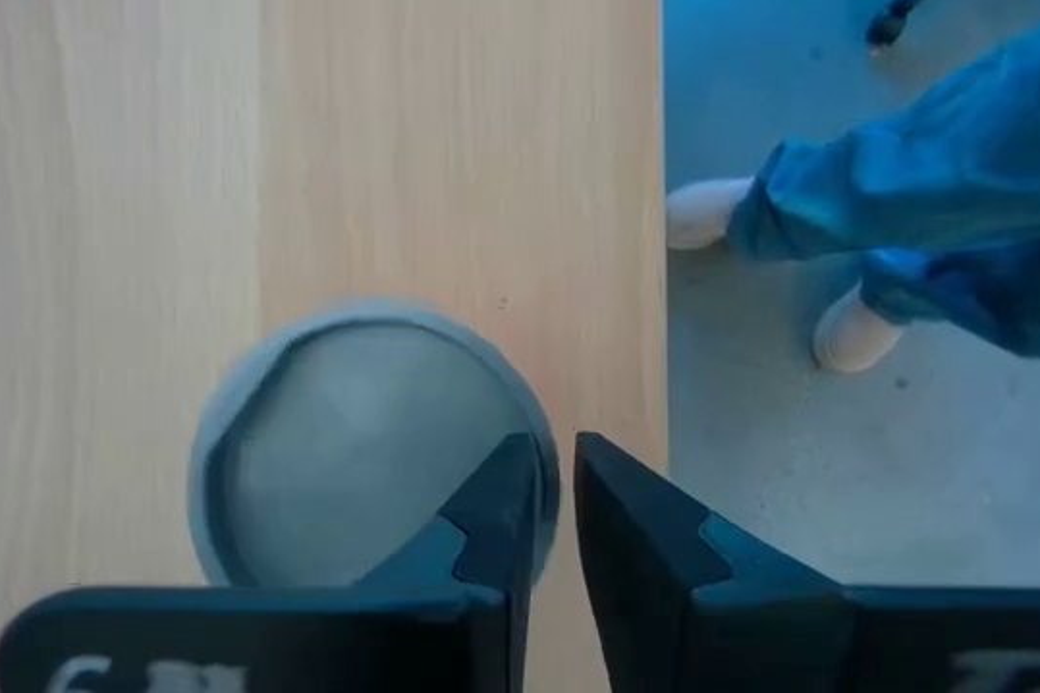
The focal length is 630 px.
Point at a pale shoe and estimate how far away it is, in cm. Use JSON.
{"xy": [857, 336], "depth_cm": 105.5}
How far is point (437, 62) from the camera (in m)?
0.171
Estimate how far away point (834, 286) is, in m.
1.126
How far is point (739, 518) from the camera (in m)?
1.122
